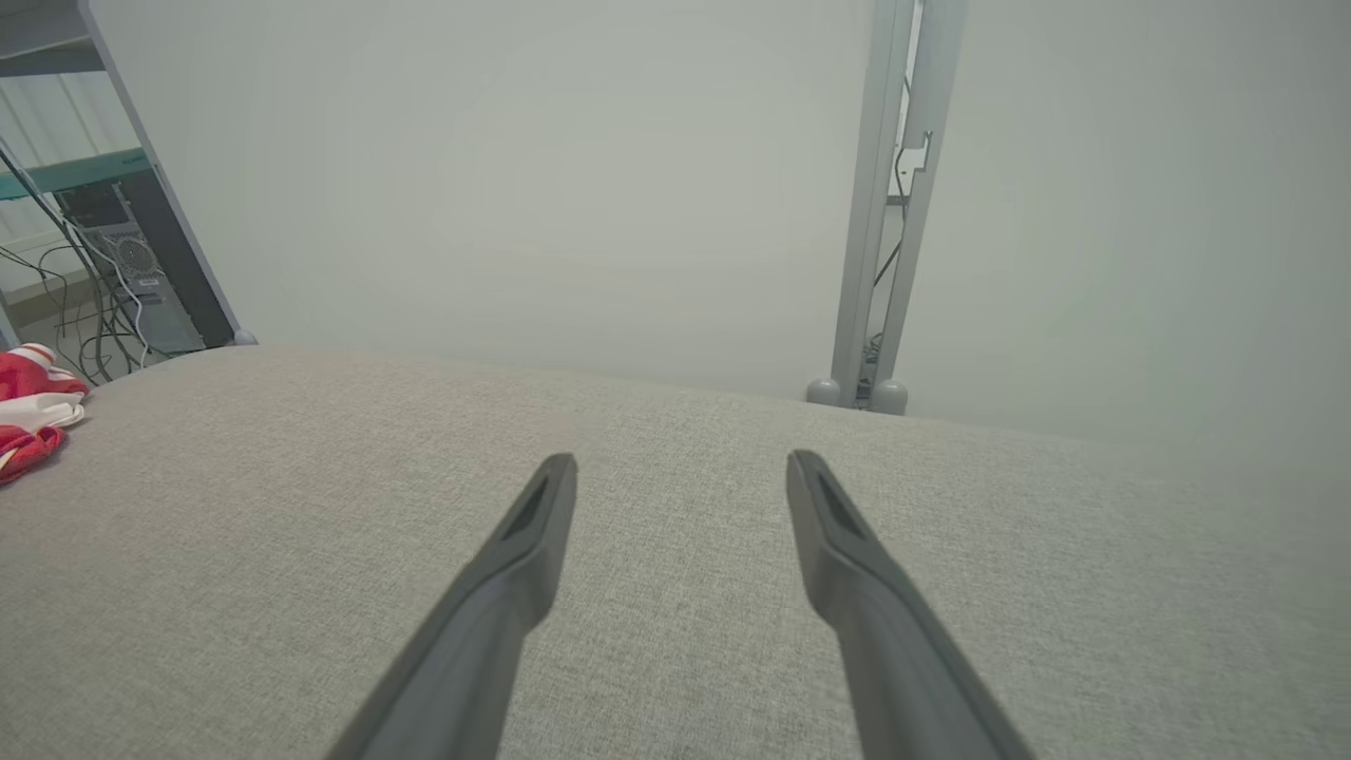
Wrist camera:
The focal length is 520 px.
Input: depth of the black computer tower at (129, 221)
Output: 126.0 cm
